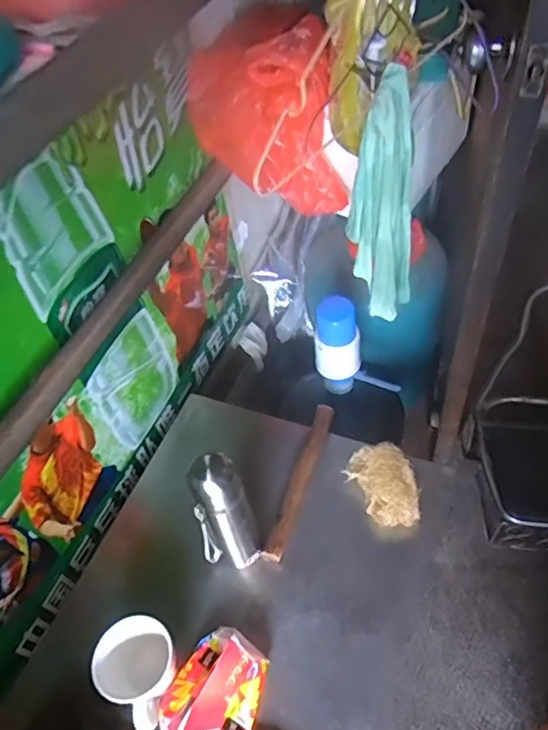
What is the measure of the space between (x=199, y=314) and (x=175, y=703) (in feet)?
2.359

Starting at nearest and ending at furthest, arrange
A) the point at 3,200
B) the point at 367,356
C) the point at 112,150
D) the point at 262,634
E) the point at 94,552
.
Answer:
the point at 3,200 < the point at 262,634 < the point at 112,150 < the point at 94,552 < the point at 367,356

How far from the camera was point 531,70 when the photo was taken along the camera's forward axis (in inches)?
27.01

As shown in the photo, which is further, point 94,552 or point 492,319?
point 492,319

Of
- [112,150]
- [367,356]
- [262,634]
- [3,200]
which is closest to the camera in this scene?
[3,200]

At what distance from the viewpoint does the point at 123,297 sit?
0.773 m

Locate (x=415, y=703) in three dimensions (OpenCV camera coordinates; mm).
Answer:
(298, 712, 1061)

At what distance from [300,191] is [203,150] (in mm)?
181

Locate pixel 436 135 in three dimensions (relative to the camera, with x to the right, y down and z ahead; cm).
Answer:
(27.1, -37.4, 94.6)

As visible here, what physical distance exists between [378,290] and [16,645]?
0.761 metres

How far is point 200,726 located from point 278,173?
0.818m

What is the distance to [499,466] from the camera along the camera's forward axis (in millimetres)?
1319

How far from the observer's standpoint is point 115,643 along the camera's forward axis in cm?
68.2

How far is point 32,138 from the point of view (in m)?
0.264

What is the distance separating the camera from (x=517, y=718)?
3.379ft

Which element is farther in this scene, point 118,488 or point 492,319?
point 492,319

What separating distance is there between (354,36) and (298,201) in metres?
0.317

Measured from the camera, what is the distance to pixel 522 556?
4.043ft

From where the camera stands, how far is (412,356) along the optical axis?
1.326 metres

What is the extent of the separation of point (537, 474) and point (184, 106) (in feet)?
3.609

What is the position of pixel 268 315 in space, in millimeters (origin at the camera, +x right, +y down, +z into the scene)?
(-10, -111, 1316)

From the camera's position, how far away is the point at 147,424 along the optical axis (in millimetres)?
1016
